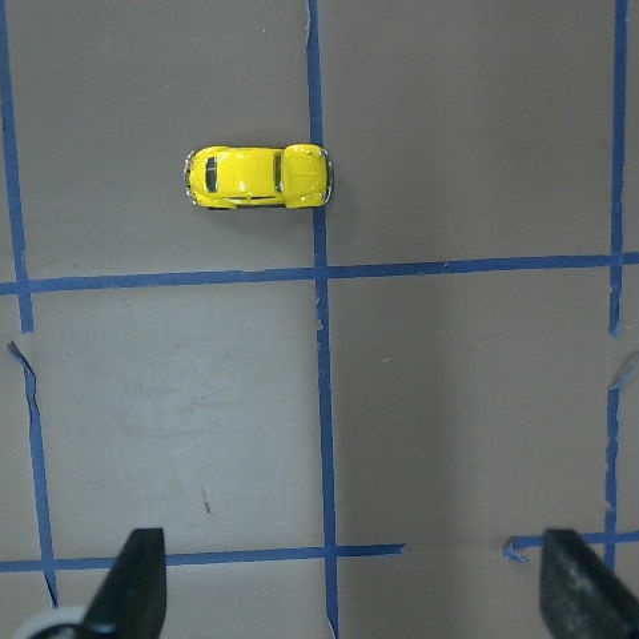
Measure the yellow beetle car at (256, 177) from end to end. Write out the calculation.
Real size ≈ 11.3 cm
Opposite edges: (185, 179), (332, 175)
Size in pixels = sqrt((332 - 185)^2 + (179 - 175)^2) = 147 px
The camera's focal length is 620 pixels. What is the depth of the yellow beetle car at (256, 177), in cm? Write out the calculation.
Distance from the camera = focal length * real size / size in pixels = 620 * 11.3 / 147 = 47.7 cm
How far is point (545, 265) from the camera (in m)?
0.505
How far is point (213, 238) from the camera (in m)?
0.500
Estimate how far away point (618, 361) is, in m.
0.516
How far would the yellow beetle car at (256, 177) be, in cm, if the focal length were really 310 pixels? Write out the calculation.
Distance from the camera = focal length * real size / size in pixels = 310 * 11.3 / 147 = 23.8 cm
